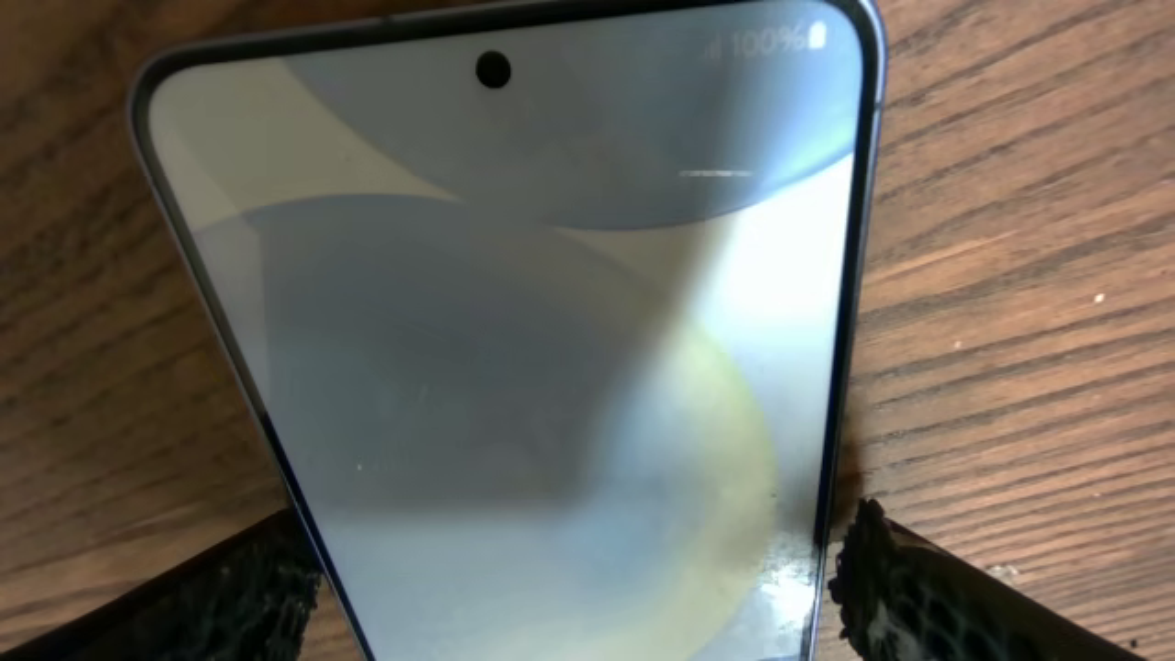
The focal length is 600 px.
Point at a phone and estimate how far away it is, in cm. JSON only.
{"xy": [516, 202], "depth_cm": 6.7}
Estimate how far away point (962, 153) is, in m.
0.071
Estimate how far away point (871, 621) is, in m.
0.090
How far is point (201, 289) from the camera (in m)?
0.074
